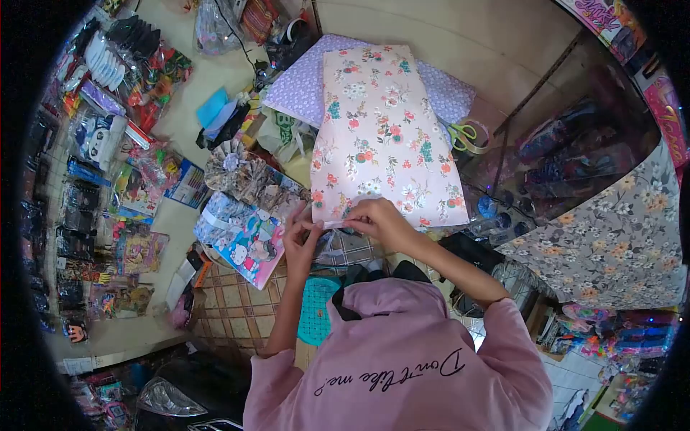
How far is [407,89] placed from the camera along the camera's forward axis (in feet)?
1.279

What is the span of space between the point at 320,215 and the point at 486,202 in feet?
1.762

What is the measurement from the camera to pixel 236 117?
0.967m

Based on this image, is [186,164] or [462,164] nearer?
[462,164]

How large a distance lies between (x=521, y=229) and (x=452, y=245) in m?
0.755

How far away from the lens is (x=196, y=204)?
4.116 feet

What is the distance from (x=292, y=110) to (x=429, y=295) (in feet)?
1.856

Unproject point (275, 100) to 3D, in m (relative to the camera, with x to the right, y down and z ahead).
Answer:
(-0.231, -0.308, 0.516)

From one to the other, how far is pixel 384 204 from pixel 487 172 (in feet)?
1.543

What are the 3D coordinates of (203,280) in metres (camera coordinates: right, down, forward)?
(-1.212, 0.521, 1.344)

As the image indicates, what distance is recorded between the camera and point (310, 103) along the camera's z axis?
19.46 inches

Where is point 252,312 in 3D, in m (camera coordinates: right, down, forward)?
(-0.780, 0.716, 1.349)

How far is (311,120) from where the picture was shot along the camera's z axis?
499 mm

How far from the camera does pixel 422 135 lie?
0.394 metres

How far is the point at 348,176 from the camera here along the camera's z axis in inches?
15.83

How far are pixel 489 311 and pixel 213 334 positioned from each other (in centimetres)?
188.6

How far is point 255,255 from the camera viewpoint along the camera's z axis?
2.812ft

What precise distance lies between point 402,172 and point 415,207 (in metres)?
0.072

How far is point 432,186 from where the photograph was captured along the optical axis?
408mm
